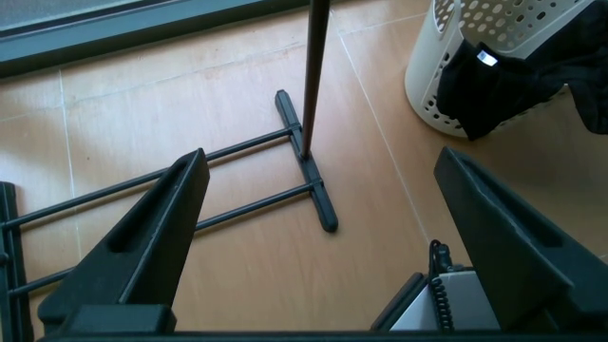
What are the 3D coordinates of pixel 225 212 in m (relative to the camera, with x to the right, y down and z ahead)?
(-0.196, 0.105, 0.793)

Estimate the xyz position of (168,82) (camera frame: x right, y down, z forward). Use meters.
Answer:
(-0.392, -0.260, 0.905)

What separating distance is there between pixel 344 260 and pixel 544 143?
660 millimetres

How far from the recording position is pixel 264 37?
96.2cm

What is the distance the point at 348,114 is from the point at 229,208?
0.420 m

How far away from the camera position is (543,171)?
0.844 m

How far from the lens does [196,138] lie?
2.802 feet

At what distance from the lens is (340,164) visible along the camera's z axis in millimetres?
843

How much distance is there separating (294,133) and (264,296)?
0.419 metres

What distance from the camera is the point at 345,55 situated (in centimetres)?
95.1

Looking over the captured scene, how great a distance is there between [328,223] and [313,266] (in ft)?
0.360

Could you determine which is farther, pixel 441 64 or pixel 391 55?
pixel 391 55

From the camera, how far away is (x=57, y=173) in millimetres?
815

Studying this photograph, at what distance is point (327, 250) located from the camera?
2.535ft

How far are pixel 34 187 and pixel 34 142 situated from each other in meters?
0.133

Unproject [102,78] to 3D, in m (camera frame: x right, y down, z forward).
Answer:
(-0.589, -0.272, 0.904)

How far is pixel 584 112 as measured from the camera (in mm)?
550

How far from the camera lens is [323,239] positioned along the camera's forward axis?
0.780 m

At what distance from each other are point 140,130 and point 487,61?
84.5 centimetres

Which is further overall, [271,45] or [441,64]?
[271,45]
